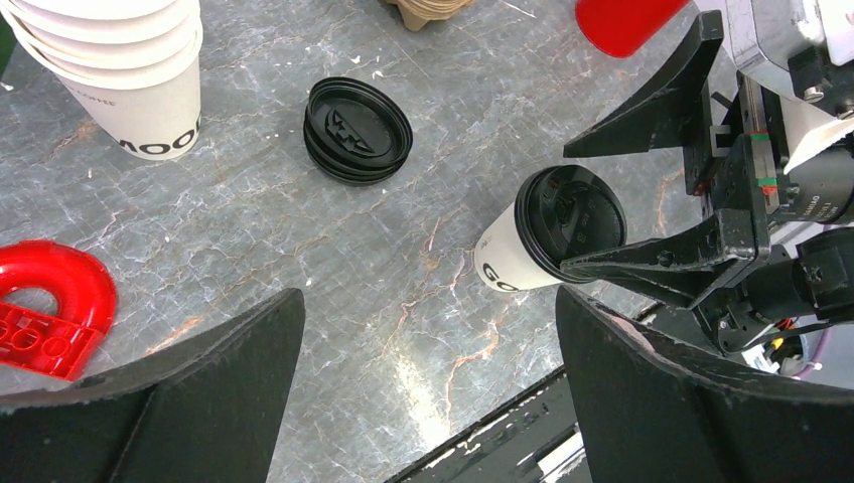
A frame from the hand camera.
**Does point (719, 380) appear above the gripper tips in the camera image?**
No.

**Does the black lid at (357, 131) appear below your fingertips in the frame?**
No.

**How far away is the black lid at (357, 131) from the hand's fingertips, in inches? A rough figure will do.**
10 in.

